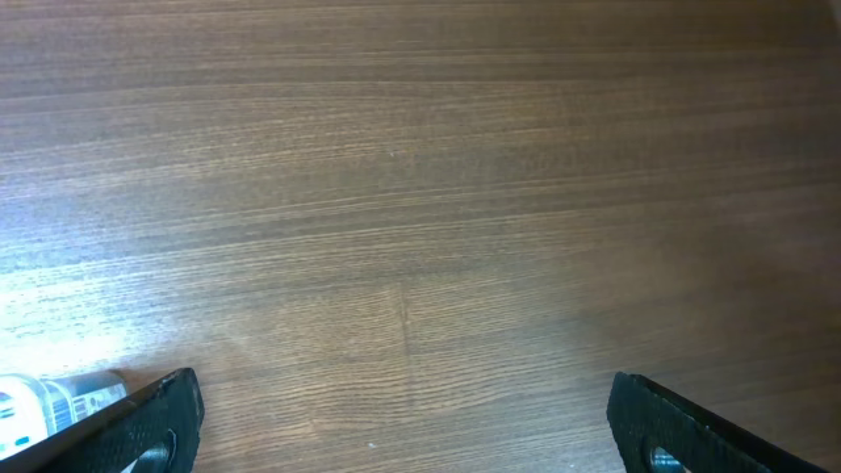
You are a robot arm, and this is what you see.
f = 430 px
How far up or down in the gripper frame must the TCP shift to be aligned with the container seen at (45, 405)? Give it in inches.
Down: 4.2 inches.
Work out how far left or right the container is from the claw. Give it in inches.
Left: 7.9 inches.
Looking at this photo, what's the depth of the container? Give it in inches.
8.9 inches.
